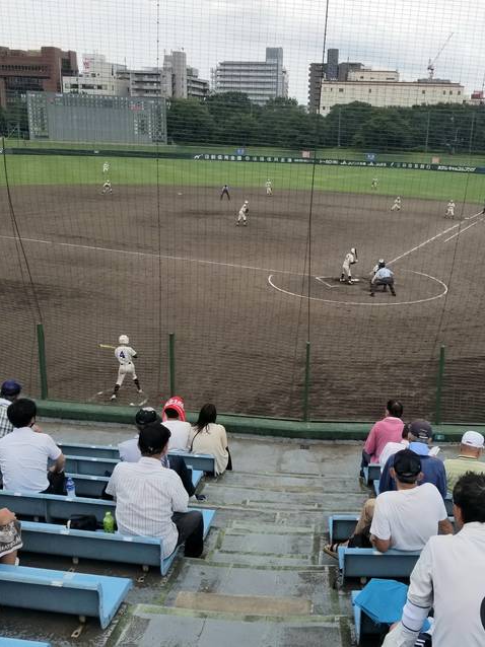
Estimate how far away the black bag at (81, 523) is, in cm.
475.4
